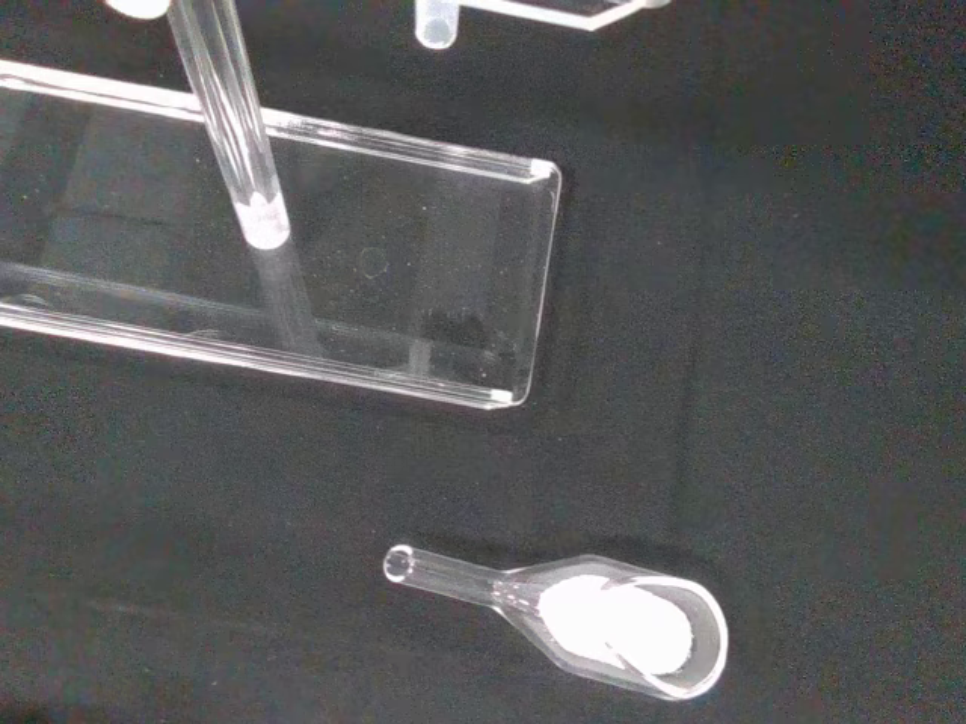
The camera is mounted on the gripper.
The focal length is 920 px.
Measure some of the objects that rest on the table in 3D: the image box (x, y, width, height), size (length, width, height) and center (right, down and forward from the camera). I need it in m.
clear plastic scoop: [383, 546, 345, 154]; [0.105, 0.034, 0.016]; [0.022, 0.074, 0.283] m

